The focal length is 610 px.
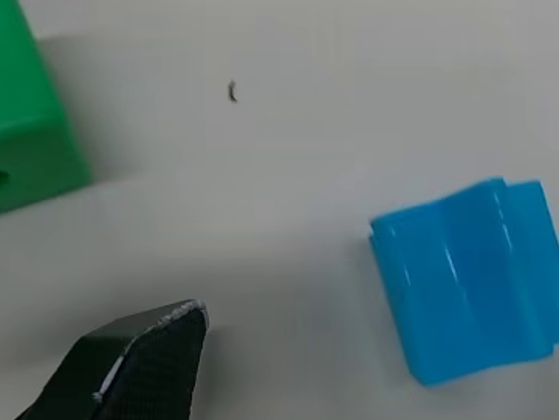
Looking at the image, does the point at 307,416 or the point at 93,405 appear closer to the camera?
the point at 93,405

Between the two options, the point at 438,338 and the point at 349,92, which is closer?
the point at 438,338

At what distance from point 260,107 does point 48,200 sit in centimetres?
4.2

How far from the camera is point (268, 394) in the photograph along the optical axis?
0.347 feet

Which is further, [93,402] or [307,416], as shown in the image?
[307,416]

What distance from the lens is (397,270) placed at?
101 mm

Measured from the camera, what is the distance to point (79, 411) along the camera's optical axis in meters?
0.064

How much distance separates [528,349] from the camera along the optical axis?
0.093 meters

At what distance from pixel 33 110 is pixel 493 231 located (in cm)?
7.0

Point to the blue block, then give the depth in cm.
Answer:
(474, 281), 9.8 cm

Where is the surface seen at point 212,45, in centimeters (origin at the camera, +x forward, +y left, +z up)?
(12.5, 1.3, 3.2)

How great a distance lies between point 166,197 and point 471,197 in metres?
0.054

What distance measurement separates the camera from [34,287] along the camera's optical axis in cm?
10.6

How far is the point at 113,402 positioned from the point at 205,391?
3.9cm

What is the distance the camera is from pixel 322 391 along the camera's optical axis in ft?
0.354

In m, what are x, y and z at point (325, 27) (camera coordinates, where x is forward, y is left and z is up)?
(0.132, -0.010, 0.038)

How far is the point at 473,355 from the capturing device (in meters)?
0.097

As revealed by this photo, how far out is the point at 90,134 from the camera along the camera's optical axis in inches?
4.53
